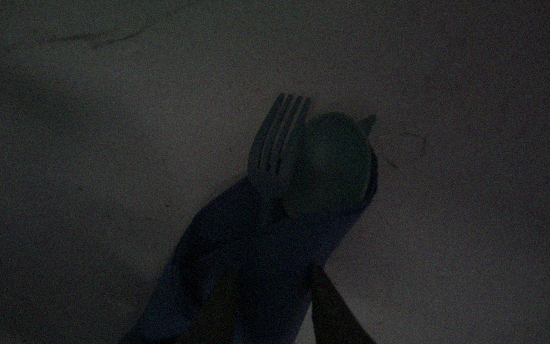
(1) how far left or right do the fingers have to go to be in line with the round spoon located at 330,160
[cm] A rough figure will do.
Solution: right: 3
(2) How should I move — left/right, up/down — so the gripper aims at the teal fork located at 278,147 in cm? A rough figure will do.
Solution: right: 0; up: 5
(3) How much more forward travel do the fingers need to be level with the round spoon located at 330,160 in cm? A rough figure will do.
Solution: 2
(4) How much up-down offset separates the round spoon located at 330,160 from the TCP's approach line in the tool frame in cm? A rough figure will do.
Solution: up: 5
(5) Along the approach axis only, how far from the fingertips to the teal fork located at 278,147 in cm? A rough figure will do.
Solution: 2
